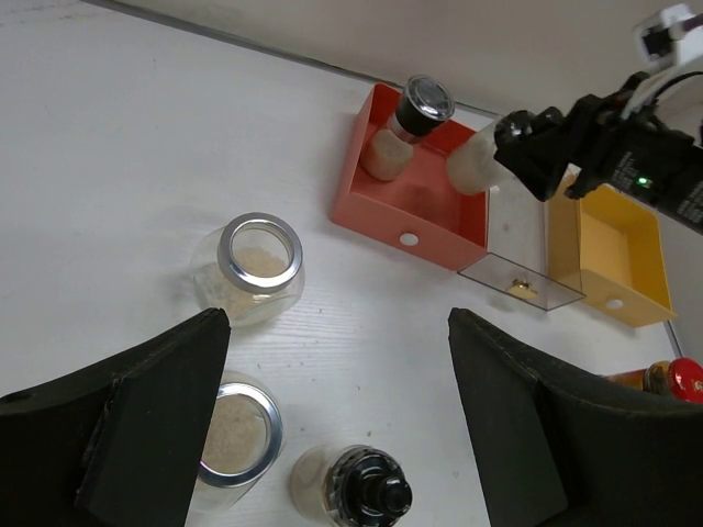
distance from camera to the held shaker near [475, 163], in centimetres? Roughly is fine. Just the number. 48
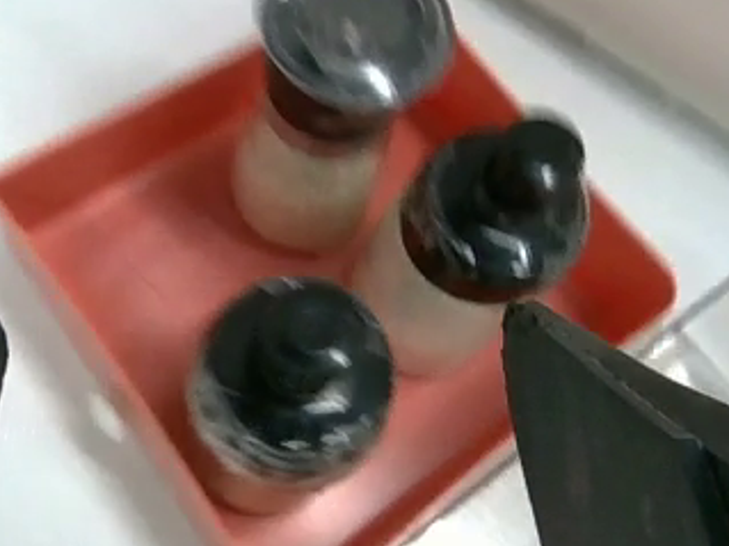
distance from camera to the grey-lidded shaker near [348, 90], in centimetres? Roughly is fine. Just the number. 27
